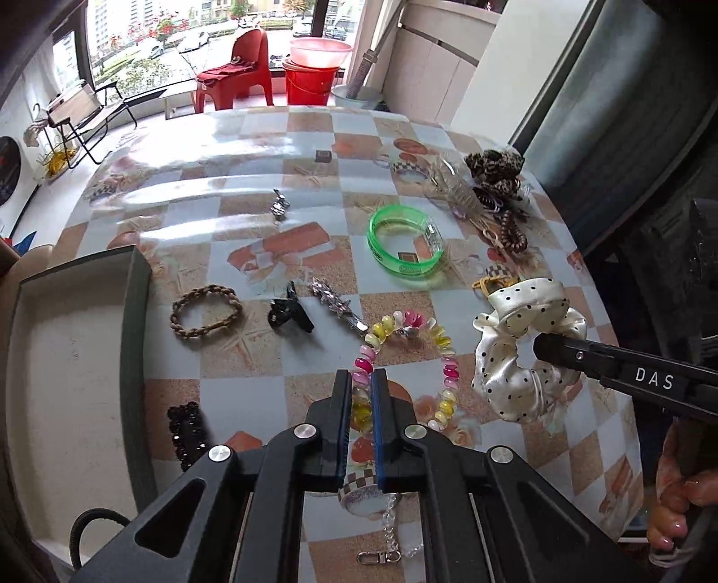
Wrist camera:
Query: Who's closer to the camera, the spot at pixel [247, 346] or the spot at pixel [276, 136]?
Result: The spot at pixel [247, 346] is closest.
Query: Camera-to-spot at pixel [443, 406] range?
Result: Around 13.2 centimetres.
Query: Please report the distance between the lens and the spot at pixel [425, 158].
Result: Looks like 34.8 centimetres.
